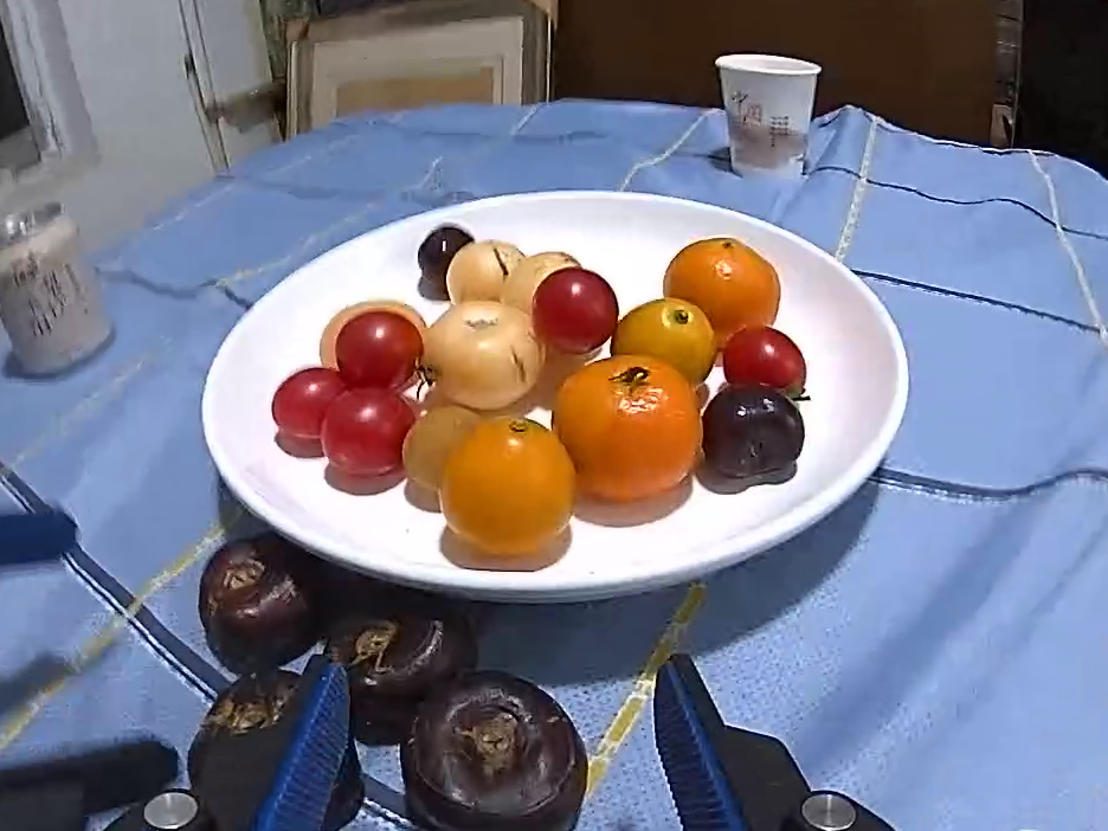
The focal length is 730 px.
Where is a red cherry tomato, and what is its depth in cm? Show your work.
Location: (574, 308)
Edge pixels: (575, 268), (575, 353)
Size in pixels = 353 - 268 = 85 px
True size: about 3.0 cm
Distance = focal length * true size / size in pixels = 730 * 3.0 / 85 = 25.8 cm
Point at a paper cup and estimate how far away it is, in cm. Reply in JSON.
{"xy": [766, 89], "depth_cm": 41.2}
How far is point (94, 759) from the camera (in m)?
0.112
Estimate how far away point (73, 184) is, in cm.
118.3
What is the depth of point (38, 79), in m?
1.065
